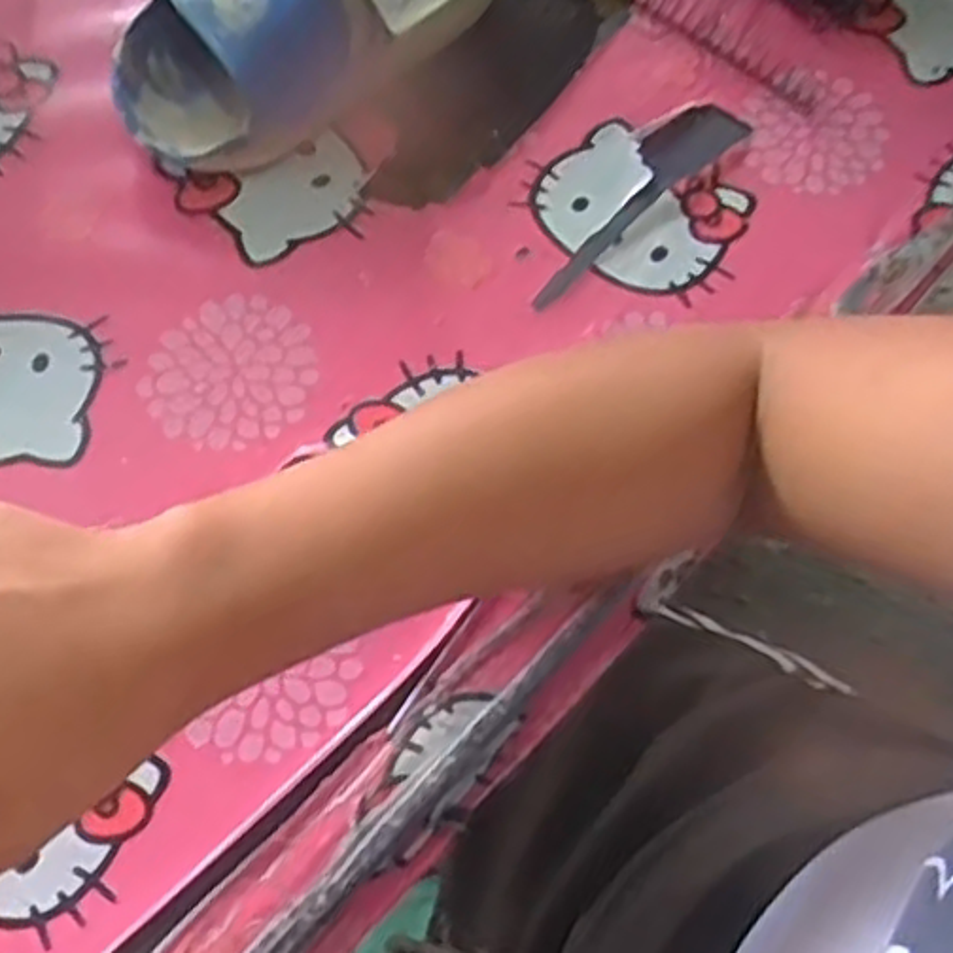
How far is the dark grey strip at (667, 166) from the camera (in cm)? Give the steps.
Endpoints: (532, 307), (746, 122)
Physical size ≈ 11.4 cm
Size in the image = √((746 − 532)² + (307 − 122)²) = 283 px
Focal length ≈ 1150 px
Depth = focal length × physical size / size in the image = 1150 × 11.4 / 283 = 46.3 cm
